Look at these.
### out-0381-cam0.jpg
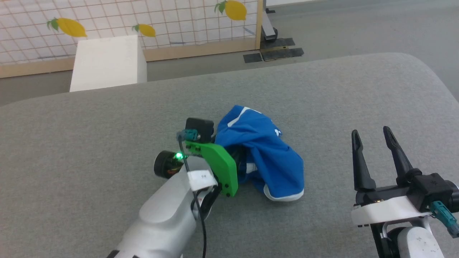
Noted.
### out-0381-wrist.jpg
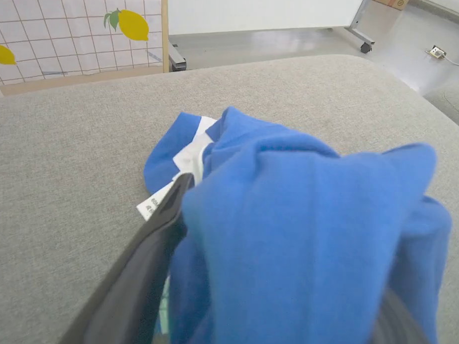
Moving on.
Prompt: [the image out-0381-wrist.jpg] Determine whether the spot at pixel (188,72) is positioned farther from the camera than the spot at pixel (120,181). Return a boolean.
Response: true

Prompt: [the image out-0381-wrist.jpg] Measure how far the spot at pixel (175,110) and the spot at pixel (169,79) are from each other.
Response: around 7.3 cm

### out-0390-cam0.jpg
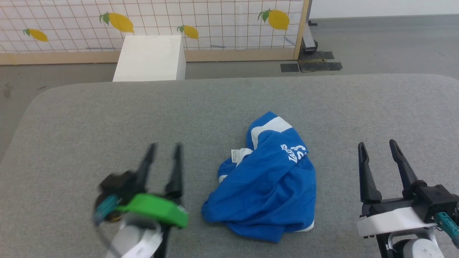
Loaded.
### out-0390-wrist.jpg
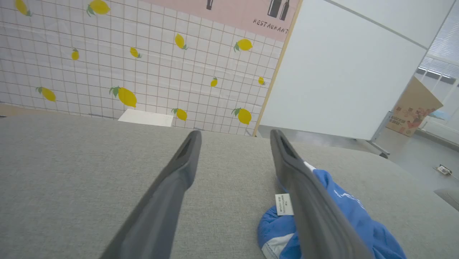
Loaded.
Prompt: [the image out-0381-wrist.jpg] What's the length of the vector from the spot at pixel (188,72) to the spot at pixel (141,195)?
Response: around 20.8 cm

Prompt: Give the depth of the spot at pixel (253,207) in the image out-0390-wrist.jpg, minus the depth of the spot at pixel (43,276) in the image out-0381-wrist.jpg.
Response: 9.9 cm

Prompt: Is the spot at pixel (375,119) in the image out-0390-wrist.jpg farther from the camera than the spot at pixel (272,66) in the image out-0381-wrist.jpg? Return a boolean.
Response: true

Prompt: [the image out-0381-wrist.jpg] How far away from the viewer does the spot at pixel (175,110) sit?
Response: around 26.8 cm

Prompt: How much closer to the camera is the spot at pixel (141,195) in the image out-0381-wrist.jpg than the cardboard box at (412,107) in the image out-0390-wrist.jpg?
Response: 185.0 cm

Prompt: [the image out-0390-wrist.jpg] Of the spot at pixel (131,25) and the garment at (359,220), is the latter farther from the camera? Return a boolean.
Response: false

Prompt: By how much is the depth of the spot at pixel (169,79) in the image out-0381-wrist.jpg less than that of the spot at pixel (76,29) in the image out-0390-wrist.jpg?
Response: 34.4 cm

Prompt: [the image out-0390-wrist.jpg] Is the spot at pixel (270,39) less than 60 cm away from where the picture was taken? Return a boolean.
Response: false

